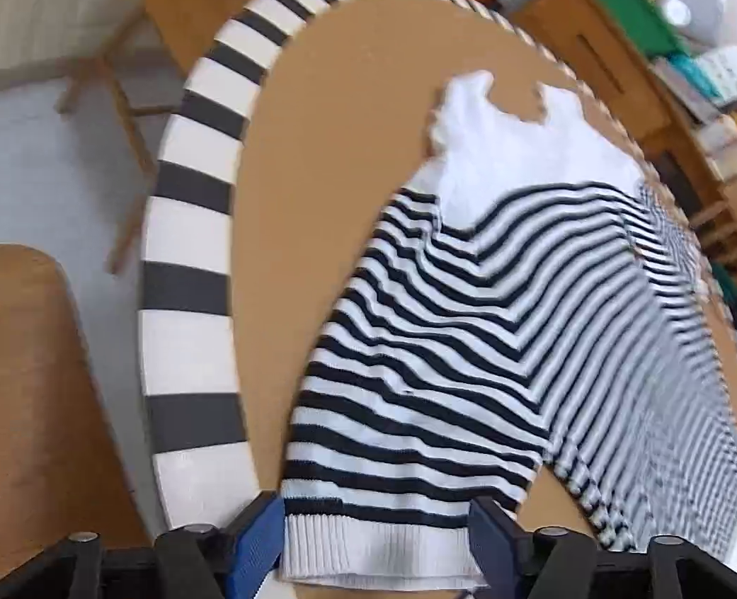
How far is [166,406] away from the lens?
0.486ft

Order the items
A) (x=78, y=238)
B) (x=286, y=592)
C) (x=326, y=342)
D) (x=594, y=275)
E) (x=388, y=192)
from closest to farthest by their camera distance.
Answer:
(x=286, y=592)
(x=326, y=342)
(x=388, y=192)
(x=594, y=275)
(x=78, y=238)

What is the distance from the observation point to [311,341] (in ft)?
0.64

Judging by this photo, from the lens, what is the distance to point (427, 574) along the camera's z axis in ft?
0.57

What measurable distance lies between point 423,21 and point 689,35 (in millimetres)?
1011

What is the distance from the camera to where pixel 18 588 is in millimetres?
64

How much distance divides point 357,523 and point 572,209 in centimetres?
31.5

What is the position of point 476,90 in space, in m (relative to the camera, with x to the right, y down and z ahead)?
(0.077, -0.154, 0.360)

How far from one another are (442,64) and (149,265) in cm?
30.3

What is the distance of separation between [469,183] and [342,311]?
0.14 m

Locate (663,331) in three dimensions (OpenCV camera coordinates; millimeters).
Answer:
(280, 22, 449)

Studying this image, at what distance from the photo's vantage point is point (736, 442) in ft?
1.70

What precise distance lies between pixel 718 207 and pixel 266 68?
103.9 centimetres

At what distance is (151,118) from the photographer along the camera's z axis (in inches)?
44.75

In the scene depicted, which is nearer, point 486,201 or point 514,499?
point 514,499

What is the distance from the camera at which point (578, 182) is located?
1.430 feet

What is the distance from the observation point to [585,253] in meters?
0.38

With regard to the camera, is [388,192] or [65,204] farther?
[65,204]

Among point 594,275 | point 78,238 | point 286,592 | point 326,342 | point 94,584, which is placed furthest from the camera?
point 78,238

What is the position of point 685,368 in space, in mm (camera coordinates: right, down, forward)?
(319, 60, 460)

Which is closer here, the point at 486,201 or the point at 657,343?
the point at 486,201

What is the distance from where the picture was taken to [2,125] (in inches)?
34.68

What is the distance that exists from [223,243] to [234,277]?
0.01 metres
